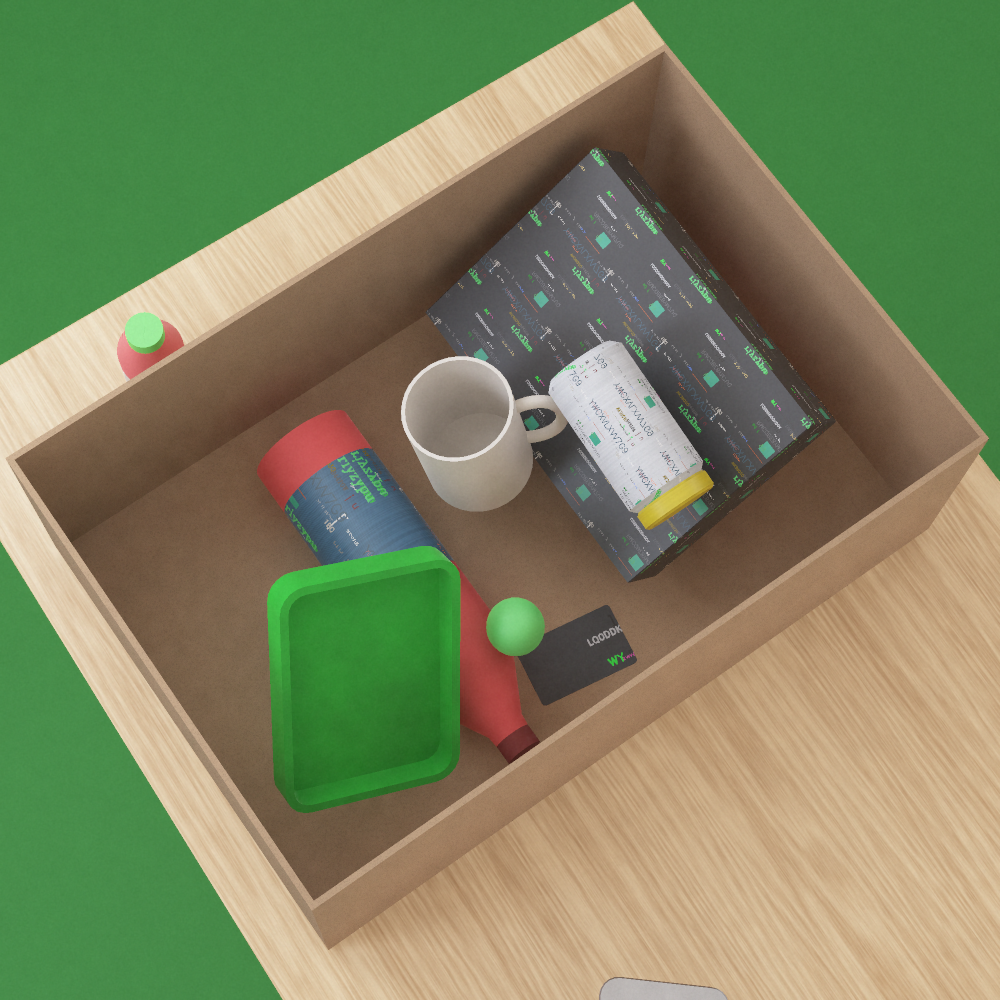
Operator: What is the direct line distance between the jar @ [630, 433] and the ball @ [515, 626]? (Unit: feet) Just the number.
Robot: 0.6
Operator: What's nearer the camera in this picture, the point at [739, 120] or the card @ [577, 655]?
Robot: card @ [577, 655]
Operator: How far off is the box @ [668, 324] from whoever took this picture? (Unit: feet) Just the number.
Robot: 5.7
Operator: Find which of the point at [344, 54] and the jar @ [630, 433] lies farther from the camera.
Robot: point at [344, 54]
